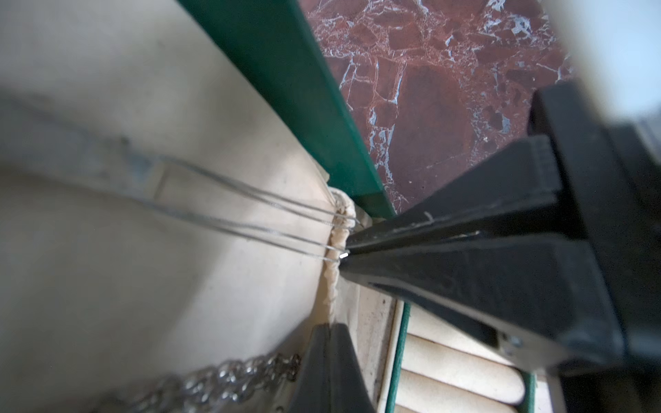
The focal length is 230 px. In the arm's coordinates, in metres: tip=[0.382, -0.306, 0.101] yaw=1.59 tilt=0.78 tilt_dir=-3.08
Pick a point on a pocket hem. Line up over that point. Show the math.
Pocket hem: at (336, 283)
Spot straight below the gripper: (333, 311)
Error right in the picture ≈ 0.002 m
Error up in the picture ≈ 0.020 m
Picture right, in the arm's axes = (cos(yaw), sin(yaw)) = (cos(1.59), sin(1.59)) = (-0.019, 1.000)
Picture up, in the arm's axes = (-sin(yaw), cos(yaw)) = (-1.000, -0.019)
Move = error right × picture right + error up × picture up = 0.002 × (-0.019, 1.000) + 0.020 × (-1.000, -0.019) = (-0.020, 0.002) m
Goal = tip + move = (0.382, -0.306) + (-0.020, 0.002) = (0.362, -0.304) m
Length of the move = √((-0.020)² + 0.002²) = 0.02010 m
Lined up to begin with (within 0.02 m)? 0.02010 ≥ 0.02, so no
